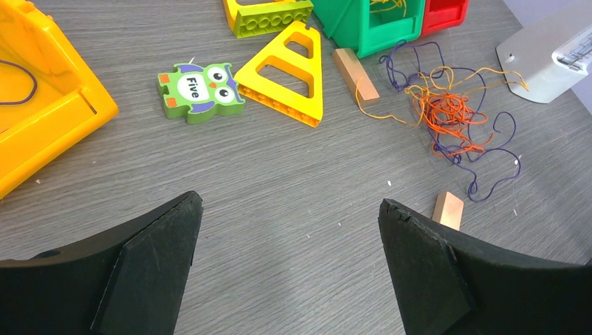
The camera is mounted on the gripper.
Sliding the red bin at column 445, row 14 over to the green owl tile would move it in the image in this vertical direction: down.
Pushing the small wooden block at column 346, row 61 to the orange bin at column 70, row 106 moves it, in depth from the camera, closer
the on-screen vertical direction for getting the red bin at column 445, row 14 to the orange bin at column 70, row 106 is down
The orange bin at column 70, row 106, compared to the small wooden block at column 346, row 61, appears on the left side in the image.
